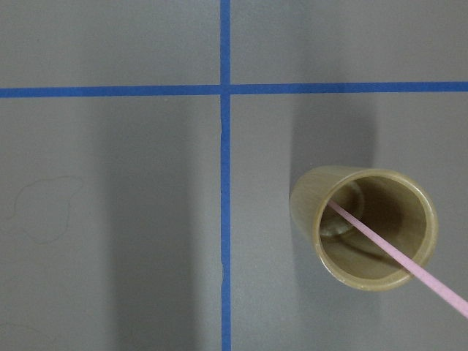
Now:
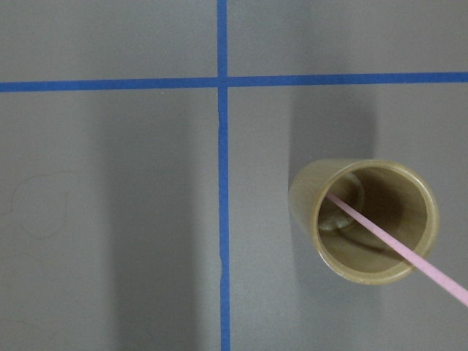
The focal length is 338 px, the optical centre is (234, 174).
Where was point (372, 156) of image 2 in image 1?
[372, 164]
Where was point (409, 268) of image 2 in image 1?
[408, 276]
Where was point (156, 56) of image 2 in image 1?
[160, 64]
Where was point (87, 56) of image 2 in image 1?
[91, 63]
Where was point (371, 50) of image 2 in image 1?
[371, 59]
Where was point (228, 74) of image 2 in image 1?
[231, 82]
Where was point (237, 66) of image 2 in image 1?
[239, 74]
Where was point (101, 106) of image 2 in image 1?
[105, 112]
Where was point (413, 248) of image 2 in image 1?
[412, 257]
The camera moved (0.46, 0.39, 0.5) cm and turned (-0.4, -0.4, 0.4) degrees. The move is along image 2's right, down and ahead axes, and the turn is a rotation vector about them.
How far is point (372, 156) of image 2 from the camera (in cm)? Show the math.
Same point in image 1: (372, 164)
Lens distortion: small
Without the rotation = (372, 164) rotated by (0.4, 0.4, -0.4) degrees = (375, 161)
Shift in y = 161 - 156 = 5 px, too small to triangulate
Depth ≈ 34.3 cm
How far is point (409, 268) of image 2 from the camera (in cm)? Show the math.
Same point in image 1: (408, 276)
Lens distortion: small
Without the rotation = (408, 276) rotated by (0.4, 0.4, -0.4) degrees = (411, 273)
Shift in y = 273 - 268 = 5 px, too small to triangulate
Depth ≈ 21.9 cm
